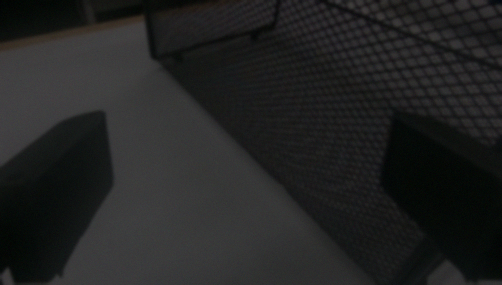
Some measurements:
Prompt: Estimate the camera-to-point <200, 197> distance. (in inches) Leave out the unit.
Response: 8.7

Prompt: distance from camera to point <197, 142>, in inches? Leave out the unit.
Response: 10.4

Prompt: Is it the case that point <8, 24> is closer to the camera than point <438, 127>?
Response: No.

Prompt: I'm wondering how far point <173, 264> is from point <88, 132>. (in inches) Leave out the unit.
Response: 4.8

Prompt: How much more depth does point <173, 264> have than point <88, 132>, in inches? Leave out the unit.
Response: 3.9

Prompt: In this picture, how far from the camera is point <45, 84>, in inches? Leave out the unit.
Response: 12.4

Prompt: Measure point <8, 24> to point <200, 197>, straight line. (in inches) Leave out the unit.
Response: 67.8

